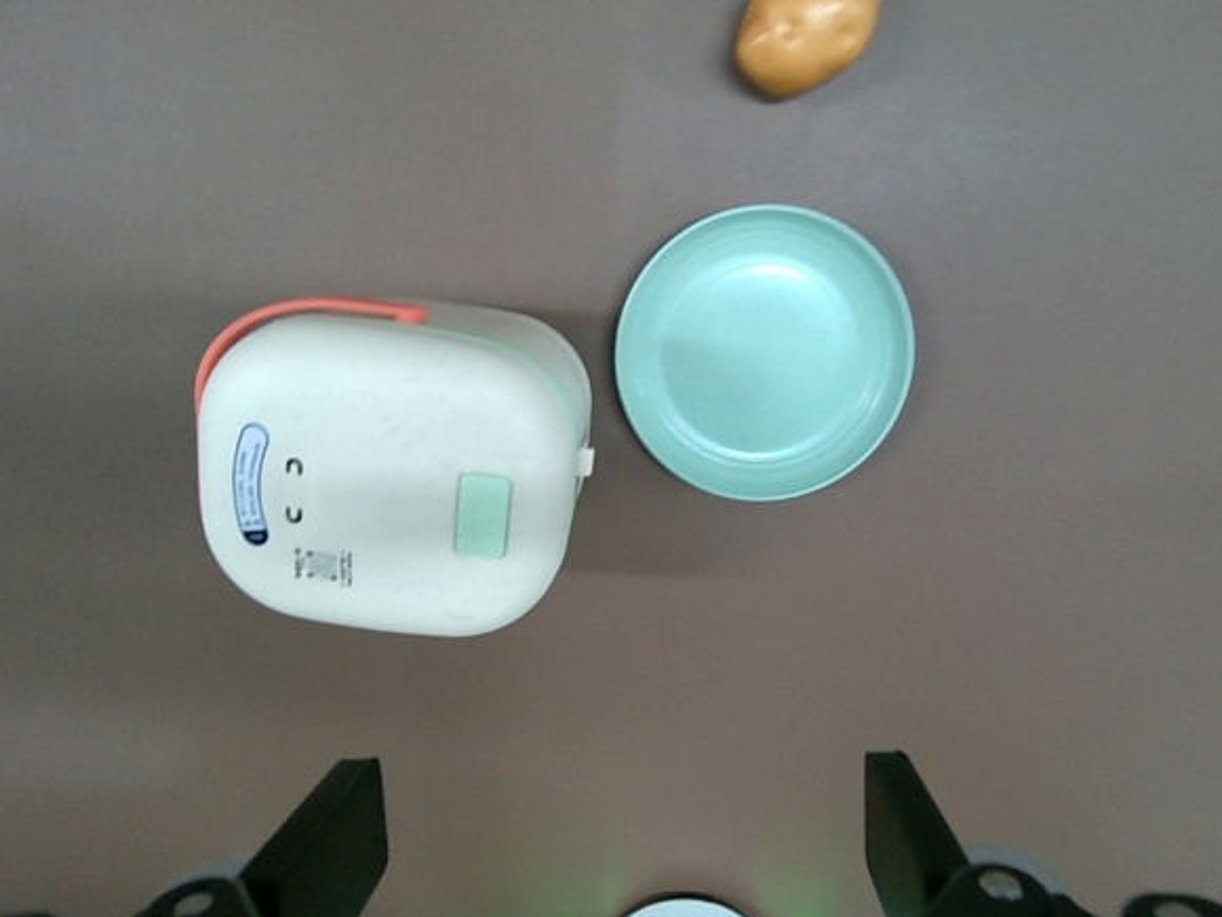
Q1. How far from the camera would you say the button is, in meters?
A1. 0.407 metres.

Q2. How far from the camera would you say the plate is, in meters?
A2. 0.564 metres.

Q3. How far from the camera would you say the potato is, in meters?
A3. 0.458 metres.

Q4. how wide the plate is, in meters?
A4. 0.203 metres.

